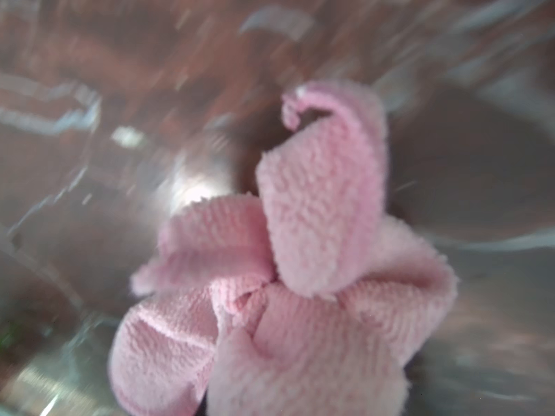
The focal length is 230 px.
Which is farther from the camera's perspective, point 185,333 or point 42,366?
point 42,366

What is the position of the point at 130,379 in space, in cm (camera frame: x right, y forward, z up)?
(-5.6, 8.5, -6.1)

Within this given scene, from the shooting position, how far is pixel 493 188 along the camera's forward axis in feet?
0.230

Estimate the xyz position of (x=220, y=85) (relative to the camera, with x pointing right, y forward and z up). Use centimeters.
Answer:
(-1.6, 6.4, 3.2)

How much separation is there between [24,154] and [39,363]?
0.159m

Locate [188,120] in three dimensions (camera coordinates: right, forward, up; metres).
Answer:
(-0.028, 0.069, 0.025)

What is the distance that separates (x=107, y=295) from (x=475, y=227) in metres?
0.152

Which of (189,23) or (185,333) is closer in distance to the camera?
(189,23)

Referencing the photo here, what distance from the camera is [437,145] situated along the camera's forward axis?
6.7 centimetres

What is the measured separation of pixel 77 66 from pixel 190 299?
0.260 feet

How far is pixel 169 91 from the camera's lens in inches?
2.61

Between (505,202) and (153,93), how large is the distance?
4.14 inches

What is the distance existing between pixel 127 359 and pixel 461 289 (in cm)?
12.1

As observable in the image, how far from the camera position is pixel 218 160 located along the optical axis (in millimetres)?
74

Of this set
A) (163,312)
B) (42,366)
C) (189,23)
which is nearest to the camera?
(189,23)

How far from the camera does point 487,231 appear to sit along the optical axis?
0.076m

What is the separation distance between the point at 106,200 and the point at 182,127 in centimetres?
4.5

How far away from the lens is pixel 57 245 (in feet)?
0.325

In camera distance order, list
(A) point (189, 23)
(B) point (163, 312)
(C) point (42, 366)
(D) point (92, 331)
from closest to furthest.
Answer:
(A) point (189, 23)
(B) point (163, 312)
(D) point (92, 331)
(C) point (42, 366)

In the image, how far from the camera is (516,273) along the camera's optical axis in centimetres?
8.1

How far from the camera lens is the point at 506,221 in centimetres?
7.4

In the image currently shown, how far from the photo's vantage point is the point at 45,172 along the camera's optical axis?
0.082m

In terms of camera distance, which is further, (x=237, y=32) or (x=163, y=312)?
(x=163, y=312)
